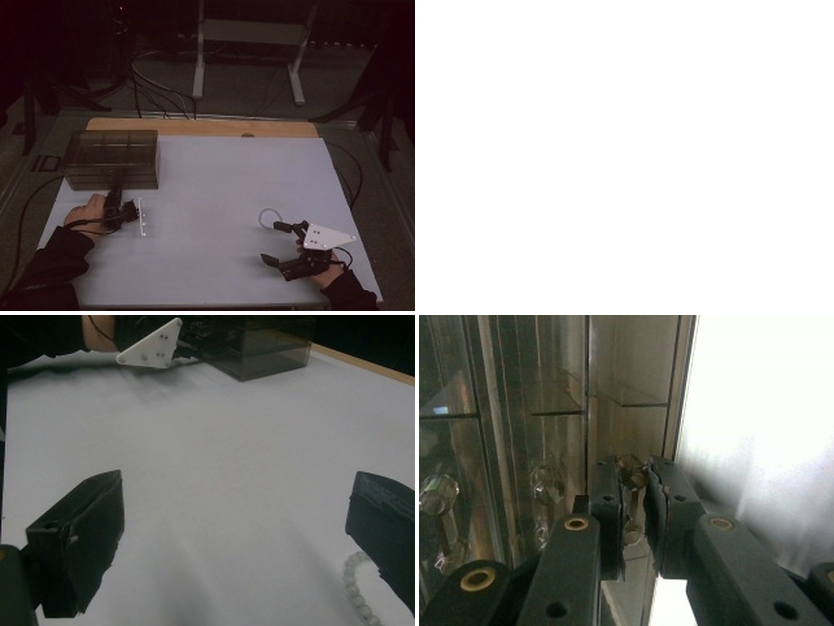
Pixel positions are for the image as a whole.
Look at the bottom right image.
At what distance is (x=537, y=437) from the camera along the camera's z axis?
82mm

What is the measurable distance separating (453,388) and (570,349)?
1.29 inches

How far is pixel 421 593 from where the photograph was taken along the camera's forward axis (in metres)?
0.090

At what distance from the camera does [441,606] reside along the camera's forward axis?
0.045 m

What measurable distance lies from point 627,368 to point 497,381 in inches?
1.46

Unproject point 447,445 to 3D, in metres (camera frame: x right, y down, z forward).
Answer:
(-0.050, -0.007, 0.075)

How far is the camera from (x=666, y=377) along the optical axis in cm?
8.6

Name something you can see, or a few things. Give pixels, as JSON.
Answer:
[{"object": "small clear drawer knob", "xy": [631, 473]}]

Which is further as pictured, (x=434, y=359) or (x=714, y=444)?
(x=714, y=444)

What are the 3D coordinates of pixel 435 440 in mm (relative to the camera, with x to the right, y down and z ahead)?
(-53, -8, 73)

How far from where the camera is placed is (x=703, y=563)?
6.3 centimetres

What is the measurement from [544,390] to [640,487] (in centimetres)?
4.1

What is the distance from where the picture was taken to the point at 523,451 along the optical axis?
8.2 cm

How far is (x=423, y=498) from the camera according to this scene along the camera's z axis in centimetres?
7.1

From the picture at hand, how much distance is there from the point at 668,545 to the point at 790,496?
3.1cm

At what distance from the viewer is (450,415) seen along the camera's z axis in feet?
0.237
